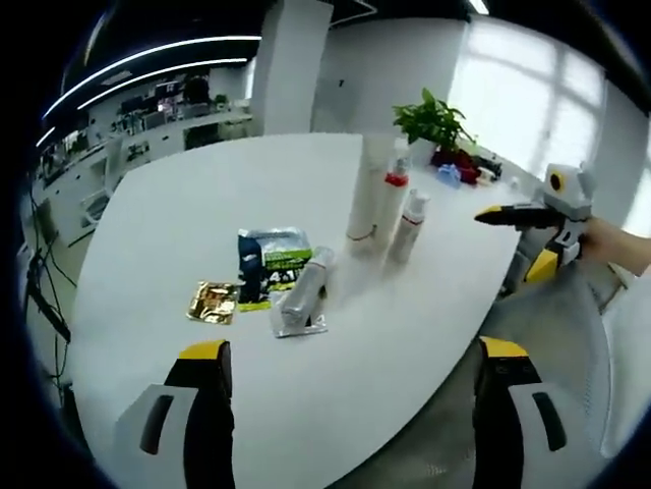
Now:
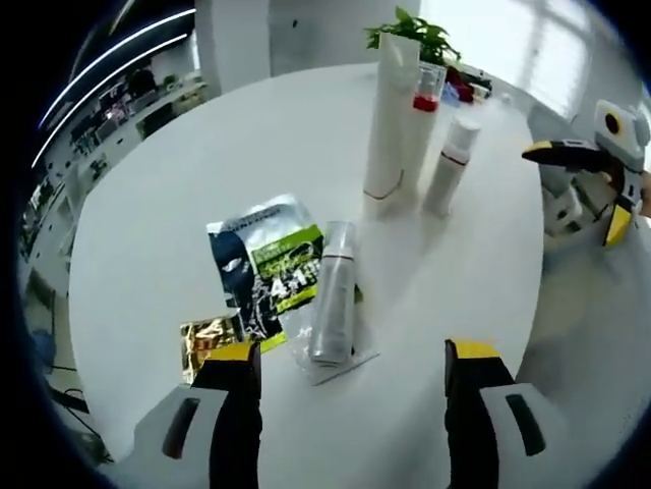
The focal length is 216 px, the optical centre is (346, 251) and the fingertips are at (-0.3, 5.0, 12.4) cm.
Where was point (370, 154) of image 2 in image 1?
[352, 209]
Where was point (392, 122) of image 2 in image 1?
[366, 190]
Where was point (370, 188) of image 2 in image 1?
[349, 232]
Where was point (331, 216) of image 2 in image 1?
[320, 243]
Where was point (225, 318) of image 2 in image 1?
[233, 284]
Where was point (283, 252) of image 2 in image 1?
[284, 258]
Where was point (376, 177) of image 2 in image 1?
[354, 225]
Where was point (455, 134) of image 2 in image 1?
[411, 202]
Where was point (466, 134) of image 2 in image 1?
[419, 202]
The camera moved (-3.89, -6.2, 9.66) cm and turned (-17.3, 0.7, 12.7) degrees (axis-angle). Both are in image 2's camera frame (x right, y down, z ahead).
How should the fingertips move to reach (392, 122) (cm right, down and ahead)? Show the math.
Match in image 1: (366, 190)
Lens distortion: too large to triangulate
Depth by eye ≈ 14.3 cm
Right of the camera ≈ 3.6 cm
Down from the camera ≈ -9.9 cm
Offset = (right, down, depth) − fingertips = (3.6, -9.9, 14.3) − (-0.3, 5.0, 12.4) = (3.9, -14.9, 1.9) cm
Between the fingers? no
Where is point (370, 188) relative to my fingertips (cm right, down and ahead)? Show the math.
Match in image 1: (349, 232)
Lens distortion: small
Without the rotation = (349, 232) rotated by (17.3, -0.7, -12.7) degrees = (334, 163)
Disparity in x = 334 − 370 = -36 px
Pixels from centre = 334 − 346 = -12 px
Depth = (focal length × move right − pixels from centre × move ahead) ÷ disparity = (216 × (-3.89) − (-12) × 9.66) ÷ (-36) = (-840.24 − (-115.92)) ÷ (-36) = -724.32 ÷ (-36) = 20.1 cm
Right of the camera ≈ 2.4 cm
Down from the camera ≈ -6.0 cm
Offset = (right, down, depth) − fingertips = (2.4, -6.0, 20.1) − (-0.3, 5.0, 12.4) = (2.7, -11.0, 7.7) cm
Between the fingers? no
